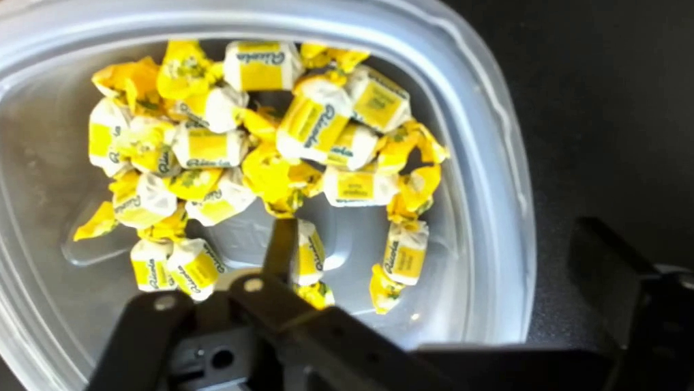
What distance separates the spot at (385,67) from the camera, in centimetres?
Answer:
I'd estimate 15.3 centimetres.
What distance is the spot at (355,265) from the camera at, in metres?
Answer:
Looks like 0.197 metres.
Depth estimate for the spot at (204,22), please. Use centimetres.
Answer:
It's about 11.5 centimetres away.
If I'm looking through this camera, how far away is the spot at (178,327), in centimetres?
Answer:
Somewhere near 10.0 centimetres.
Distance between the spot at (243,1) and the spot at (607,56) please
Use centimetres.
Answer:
Around 11.0 centimetres, point to point.
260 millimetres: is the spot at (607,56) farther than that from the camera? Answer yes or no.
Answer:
No
